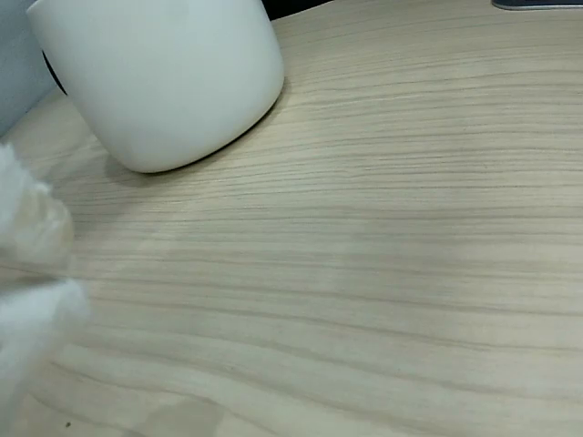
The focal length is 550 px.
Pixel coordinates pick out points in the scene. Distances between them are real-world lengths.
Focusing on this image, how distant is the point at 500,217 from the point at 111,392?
0.100 meters

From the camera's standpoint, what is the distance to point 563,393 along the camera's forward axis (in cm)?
7.7

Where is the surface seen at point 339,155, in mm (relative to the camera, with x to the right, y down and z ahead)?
(7, -22, 157)

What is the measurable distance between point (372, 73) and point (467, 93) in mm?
47

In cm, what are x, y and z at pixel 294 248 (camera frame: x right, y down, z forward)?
(-0.5, 0.4, 13.2)

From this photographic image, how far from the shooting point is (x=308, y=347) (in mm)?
107

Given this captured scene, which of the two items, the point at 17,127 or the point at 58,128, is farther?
the point at 17,127

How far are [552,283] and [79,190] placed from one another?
0.202 m

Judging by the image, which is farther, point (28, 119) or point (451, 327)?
point (28, 119)

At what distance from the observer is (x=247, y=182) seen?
0.166m

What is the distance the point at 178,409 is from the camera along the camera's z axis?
0.107 meters

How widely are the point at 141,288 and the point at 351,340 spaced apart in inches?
2.76

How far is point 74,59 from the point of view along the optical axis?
15.2 cm

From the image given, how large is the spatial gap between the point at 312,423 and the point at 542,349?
43 mm

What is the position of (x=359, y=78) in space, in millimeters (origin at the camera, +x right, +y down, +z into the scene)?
(16, -56, 192)

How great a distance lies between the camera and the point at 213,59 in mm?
163

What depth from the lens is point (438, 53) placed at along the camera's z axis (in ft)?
0.607

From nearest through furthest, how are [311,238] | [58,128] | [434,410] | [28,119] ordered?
[434,410], [311,238], [58,128], [28,119]

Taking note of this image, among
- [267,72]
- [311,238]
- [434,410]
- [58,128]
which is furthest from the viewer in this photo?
[58,128]

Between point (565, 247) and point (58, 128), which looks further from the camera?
point (58, 128)

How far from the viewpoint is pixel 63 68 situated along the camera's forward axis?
0.519 ft

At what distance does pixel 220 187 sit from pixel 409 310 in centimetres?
8.7

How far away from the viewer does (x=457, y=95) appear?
0.517 ft
